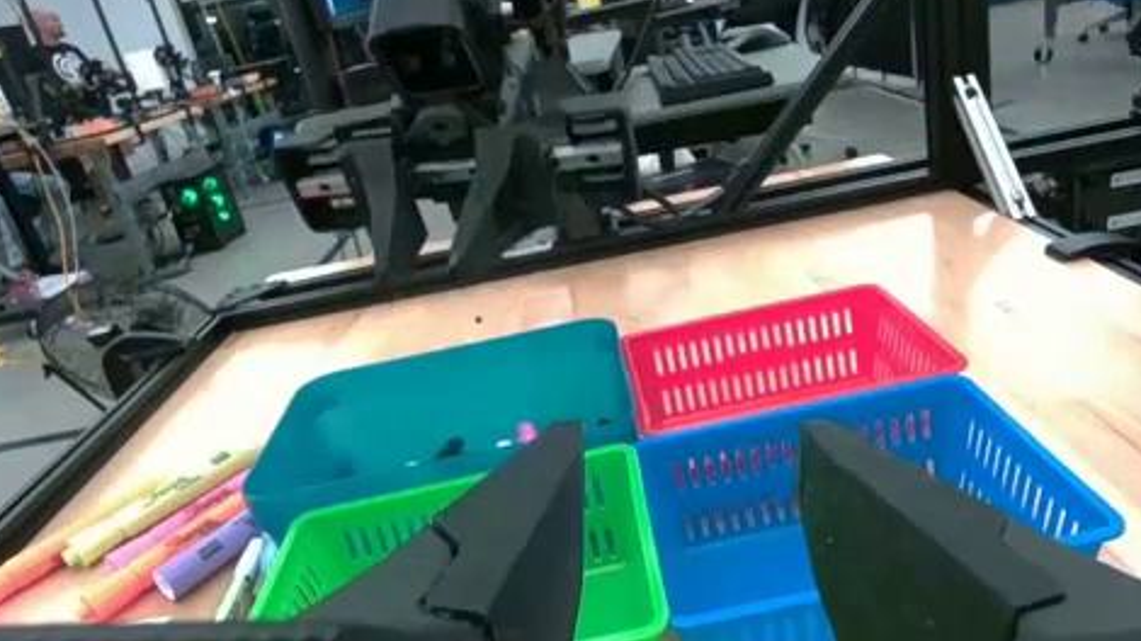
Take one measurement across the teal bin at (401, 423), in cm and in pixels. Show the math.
Actual span ≈ 20.2 cm
Edge pixels: (251, 472), (622, 367)
Span in the image = √((622 − 251)² + (472 − 367)²) = 386 px
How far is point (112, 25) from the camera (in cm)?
401.5
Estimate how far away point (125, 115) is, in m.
3.68
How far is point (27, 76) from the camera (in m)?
3.47
